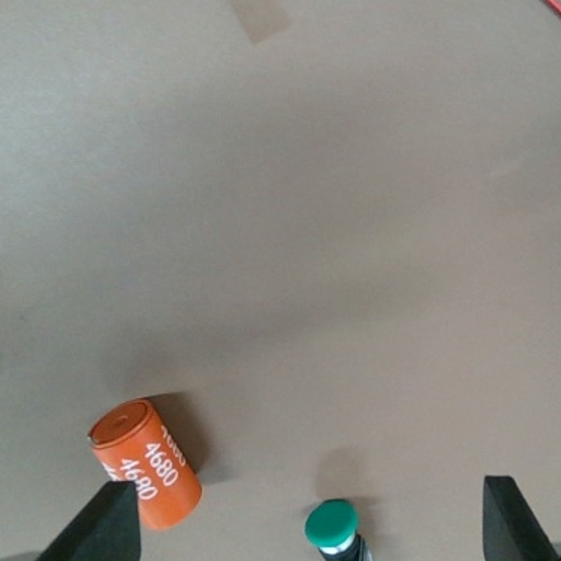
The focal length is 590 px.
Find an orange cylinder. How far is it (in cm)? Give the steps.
Pixel: (133, 445)
Opposite edges: (112, 411), (180, 520)
Apparent span = sqrt((180 - 112)**2 + (520 - 411)**2) = 128 px
Physical span ~ 8.7 cm
Distance = focal length * physical span / apparent span = 590 * 8.7 / 128 = 40.1 cm
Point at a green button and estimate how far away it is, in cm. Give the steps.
Pixel: (332, 524)
Opposite edges: (312, 543), (351, 505)
Apparent span = sqrt((351 - 312)**2 + (543 - 505)**2) = 54 px
Physical span ~ 3.7 cm
Distance = focal length * physical span / apparent span = 590 * 3.7 / 54 = 40.4 cm
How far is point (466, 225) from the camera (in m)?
0.33
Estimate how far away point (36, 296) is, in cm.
37.5
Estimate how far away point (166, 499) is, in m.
0.39
